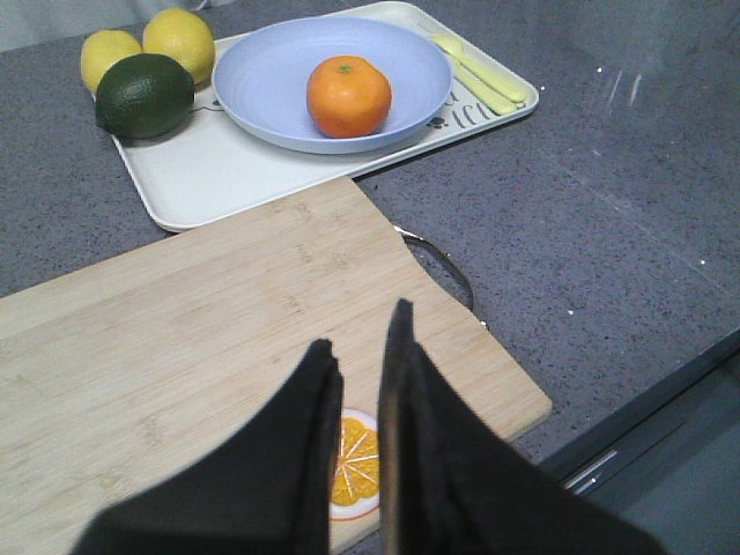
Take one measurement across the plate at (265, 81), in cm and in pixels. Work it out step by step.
Real span ≈ 21.9 cm
Opposite edges: (214, 85), (451, 85)
Apparent span = 451 - 214 = 237 px
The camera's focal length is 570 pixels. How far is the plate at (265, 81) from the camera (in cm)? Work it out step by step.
Depth = focal length × real span / apparent span = 570 × 21.9 / 237 = 52.7 cm
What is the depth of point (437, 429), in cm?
8.5
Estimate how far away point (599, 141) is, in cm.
51.5
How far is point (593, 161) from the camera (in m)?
0.495
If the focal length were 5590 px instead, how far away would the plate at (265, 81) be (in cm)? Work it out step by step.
Depth = focal length × real span / apparent span = 5590 × 21.9 / 237 = 516.5 cm
